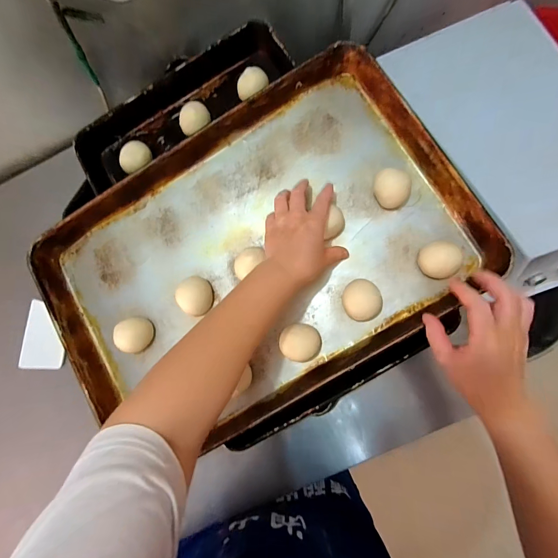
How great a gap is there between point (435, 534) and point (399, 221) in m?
1.401

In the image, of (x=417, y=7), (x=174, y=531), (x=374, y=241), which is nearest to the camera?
(x=174, y=531)

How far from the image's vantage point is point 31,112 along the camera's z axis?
61.7cm

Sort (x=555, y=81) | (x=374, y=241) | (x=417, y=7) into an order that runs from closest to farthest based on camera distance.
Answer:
(x=374, y=241), (x=555, y=81), (x=417, y=7)

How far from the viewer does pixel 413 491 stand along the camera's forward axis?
133.5 cm

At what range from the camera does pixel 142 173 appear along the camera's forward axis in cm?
49.2

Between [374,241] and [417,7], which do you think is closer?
[374,241]

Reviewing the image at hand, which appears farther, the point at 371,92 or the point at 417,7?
the point at 417,7

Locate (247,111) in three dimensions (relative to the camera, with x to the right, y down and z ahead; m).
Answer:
(-0.048, -0.255, 0.489)

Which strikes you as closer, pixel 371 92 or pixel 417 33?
pixel 371 92

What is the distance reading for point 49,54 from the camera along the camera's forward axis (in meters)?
0.546

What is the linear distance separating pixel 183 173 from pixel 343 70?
11.82 inches

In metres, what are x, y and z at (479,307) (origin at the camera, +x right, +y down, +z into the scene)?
(0.211, 0.030, 0.339)

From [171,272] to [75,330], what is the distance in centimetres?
17.7

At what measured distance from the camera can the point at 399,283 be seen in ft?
1.525

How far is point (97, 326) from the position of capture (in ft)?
1.726

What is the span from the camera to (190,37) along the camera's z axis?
1.990ft

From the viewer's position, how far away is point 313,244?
0.407m

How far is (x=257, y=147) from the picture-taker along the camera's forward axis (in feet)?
1.701

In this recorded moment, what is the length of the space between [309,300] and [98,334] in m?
0.346

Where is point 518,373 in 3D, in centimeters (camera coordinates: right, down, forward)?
(24.8, 9.8, 33.4)

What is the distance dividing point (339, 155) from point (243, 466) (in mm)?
546

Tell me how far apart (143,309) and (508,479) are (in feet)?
1.709
